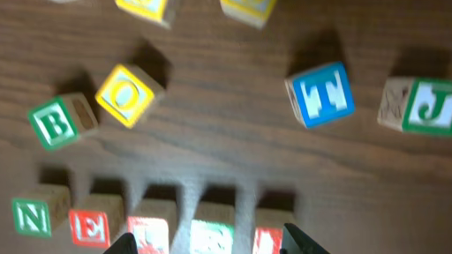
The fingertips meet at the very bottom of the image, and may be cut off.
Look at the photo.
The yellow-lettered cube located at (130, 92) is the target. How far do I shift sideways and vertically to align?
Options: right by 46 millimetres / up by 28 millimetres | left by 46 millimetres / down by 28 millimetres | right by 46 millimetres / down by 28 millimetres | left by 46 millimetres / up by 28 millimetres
left by 46 millimetres / up by 28 millimetres
